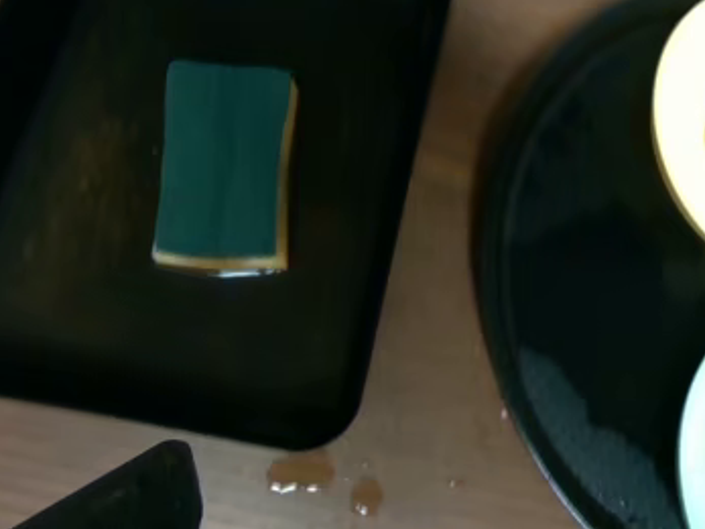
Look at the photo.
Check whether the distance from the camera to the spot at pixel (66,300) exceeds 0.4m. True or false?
False
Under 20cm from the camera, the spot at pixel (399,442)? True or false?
False
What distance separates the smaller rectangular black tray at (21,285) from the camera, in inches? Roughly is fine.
Estimated at 13in.
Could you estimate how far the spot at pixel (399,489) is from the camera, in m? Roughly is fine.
About 0.31m from the camera.
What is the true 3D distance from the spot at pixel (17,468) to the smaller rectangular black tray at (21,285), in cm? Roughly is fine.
Best guess: 8cm.
